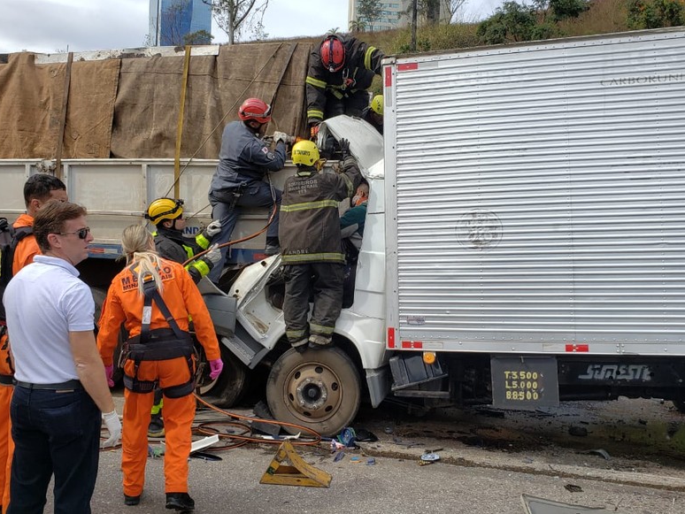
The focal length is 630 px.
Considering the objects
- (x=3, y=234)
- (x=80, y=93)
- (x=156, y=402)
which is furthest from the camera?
(x=80, y=93)

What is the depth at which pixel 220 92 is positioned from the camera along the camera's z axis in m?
6.02

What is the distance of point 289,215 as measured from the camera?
4917 mm

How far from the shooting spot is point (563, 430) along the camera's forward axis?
5.60 meters

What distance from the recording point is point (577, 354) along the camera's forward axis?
426 centimetres

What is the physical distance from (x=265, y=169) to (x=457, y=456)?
2795mm

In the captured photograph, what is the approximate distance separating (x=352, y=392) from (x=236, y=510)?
1.38m

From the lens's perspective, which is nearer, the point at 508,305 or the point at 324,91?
the point at 508,305

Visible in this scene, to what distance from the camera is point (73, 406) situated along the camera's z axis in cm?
253

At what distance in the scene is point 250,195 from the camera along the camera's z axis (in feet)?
17.9

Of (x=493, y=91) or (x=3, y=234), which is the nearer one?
(x=3, y=234)

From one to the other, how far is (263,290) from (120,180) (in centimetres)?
192

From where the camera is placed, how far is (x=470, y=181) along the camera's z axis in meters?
4.45

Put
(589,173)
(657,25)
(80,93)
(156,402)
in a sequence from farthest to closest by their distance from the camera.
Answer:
(657,25), (80,93), (156,402), (589,173)

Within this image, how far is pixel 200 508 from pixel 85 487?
4.48ft

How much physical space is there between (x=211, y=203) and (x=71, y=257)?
9.63ft

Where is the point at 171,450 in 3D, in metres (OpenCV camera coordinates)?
(-0.97, 1.10, 3.64)

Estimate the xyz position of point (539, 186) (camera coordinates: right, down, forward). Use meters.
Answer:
(1.36, -0.49, 4.32)

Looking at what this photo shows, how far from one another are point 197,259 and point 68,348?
2.19 metres

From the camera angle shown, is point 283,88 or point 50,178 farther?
point 283,88

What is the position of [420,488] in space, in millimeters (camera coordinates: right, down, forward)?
(506, 1492, 4094)

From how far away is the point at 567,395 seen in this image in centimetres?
464

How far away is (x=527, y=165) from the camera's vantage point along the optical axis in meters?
4.34
